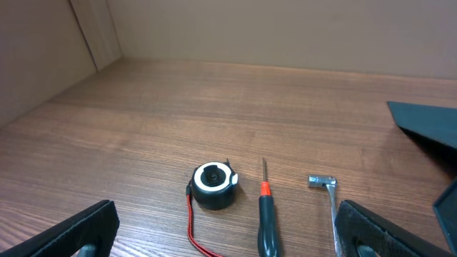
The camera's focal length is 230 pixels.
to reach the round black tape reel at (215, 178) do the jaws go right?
No.
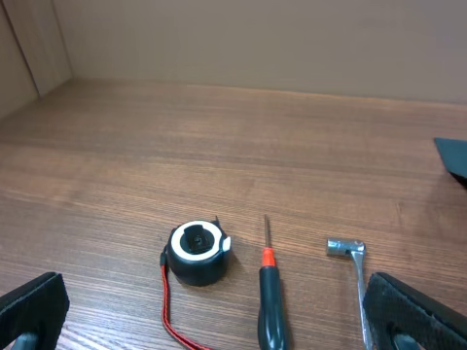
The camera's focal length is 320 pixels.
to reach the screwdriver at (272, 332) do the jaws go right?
Yes.
